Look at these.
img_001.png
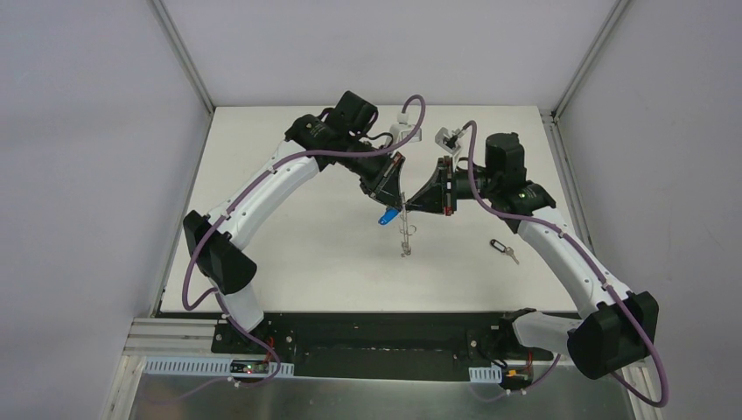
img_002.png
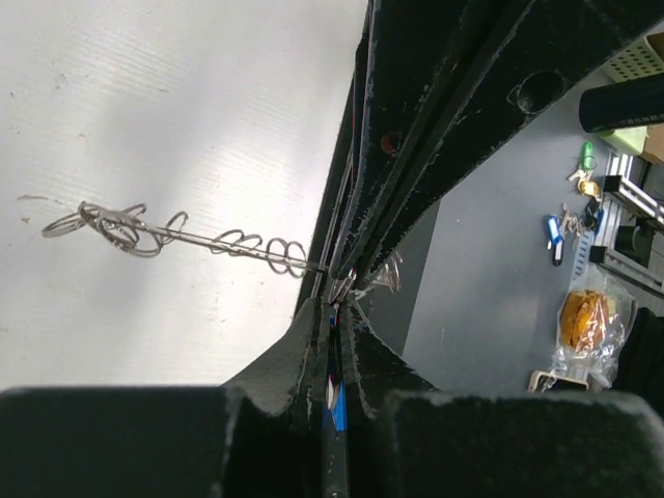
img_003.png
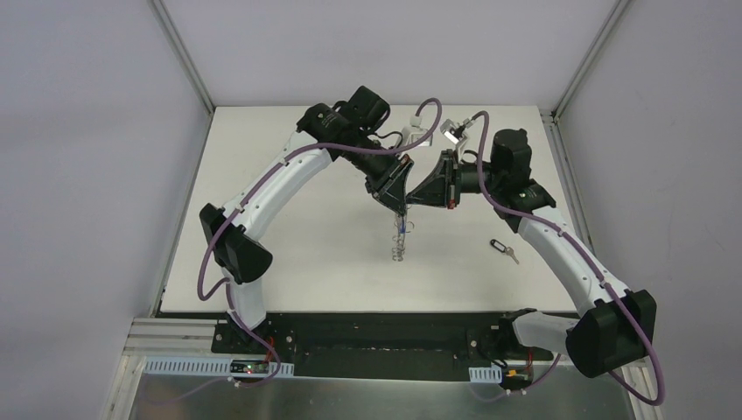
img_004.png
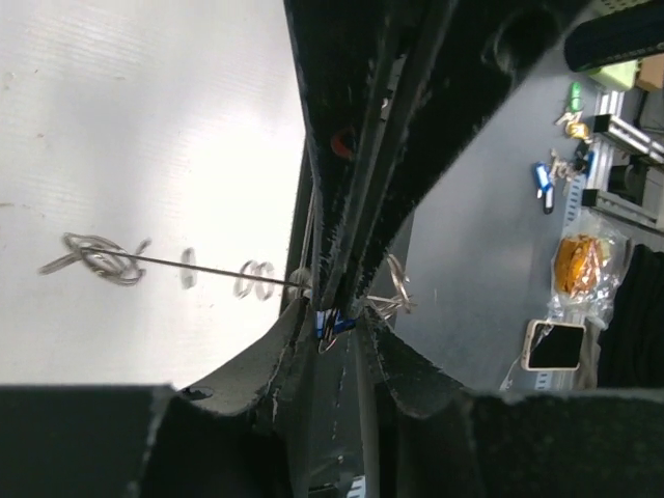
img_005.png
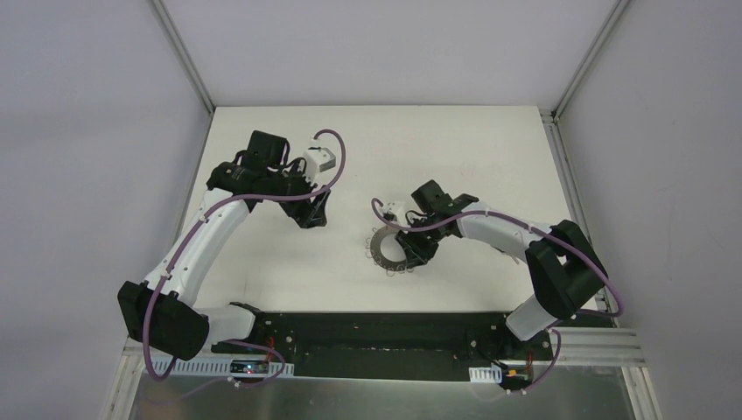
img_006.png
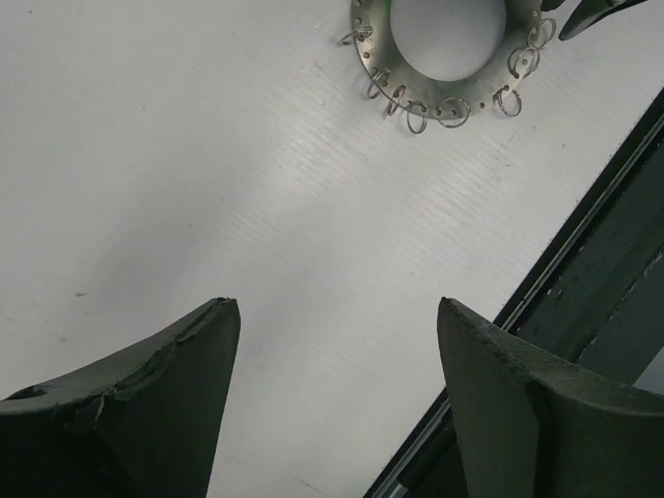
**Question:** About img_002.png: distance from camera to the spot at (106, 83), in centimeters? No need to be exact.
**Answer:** 34 cm from the camera.

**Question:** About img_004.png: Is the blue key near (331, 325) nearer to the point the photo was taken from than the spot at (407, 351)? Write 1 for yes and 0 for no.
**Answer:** 0

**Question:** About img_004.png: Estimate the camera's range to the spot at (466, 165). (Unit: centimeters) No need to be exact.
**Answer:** It's about 58 cm away.

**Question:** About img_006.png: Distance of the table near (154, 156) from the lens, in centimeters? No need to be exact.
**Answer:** Somewhere near 31 cm.

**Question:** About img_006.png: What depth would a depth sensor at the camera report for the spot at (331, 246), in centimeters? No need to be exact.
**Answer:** The depth is 34 cm.

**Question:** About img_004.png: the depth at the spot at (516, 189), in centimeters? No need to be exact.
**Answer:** Around 64 cm.

